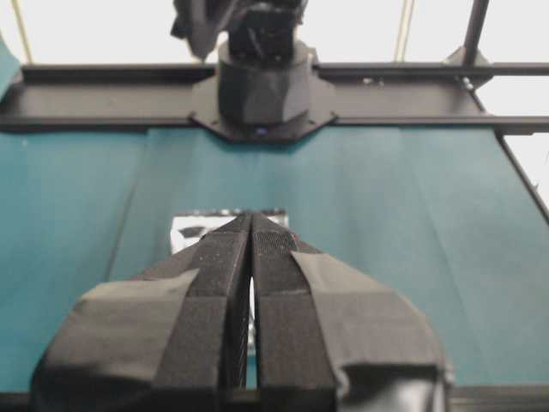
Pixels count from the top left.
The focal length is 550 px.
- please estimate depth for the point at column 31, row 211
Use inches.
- 23.5 inches
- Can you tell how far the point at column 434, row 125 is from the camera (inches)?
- 28.8 inches
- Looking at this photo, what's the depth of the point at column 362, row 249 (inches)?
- 21.3 inches
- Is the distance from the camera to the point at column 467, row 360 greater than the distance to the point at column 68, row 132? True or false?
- false
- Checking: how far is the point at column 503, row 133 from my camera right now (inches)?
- 28.8 inches
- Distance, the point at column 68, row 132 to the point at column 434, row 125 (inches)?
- 19.4 inches
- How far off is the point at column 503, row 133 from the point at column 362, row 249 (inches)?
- 12.8 inches
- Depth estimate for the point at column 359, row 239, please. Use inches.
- 21.8 inches
